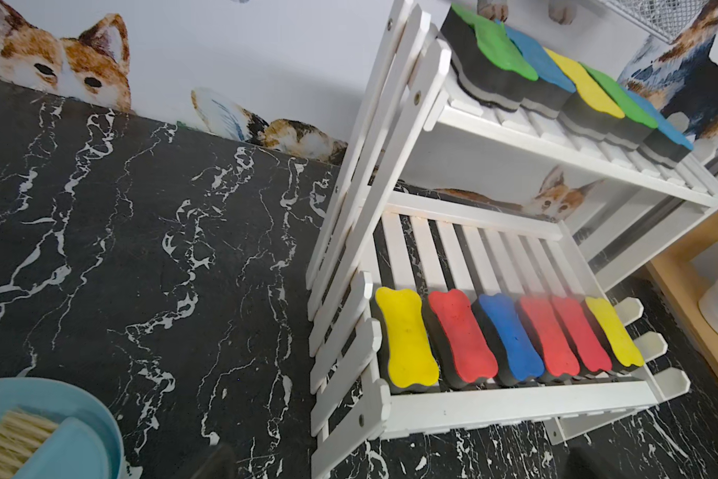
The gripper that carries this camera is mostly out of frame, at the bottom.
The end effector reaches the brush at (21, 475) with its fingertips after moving 9.7in to the left, 5.1in down and 3.3in forward.
